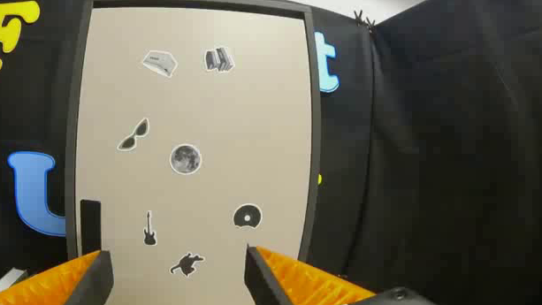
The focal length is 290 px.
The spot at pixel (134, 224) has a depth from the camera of 13.4 in.
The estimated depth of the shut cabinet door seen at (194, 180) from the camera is 14.5 in.
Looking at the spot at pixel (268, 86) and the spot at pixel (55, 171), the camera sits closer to the spot at pixel (268, 86).
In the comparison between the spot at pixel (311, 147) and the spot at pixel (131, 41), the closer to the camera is the spot at pixel (131, 41).
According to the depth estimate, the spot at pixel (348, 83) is 41.9 in from the camera.
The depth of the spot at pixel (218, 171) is 14.9 in.
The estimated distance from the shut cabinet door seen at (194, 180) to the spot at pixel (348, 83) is 34.4 in.
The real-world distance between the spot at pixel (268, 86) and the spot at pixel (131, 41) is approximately 8.1 in.
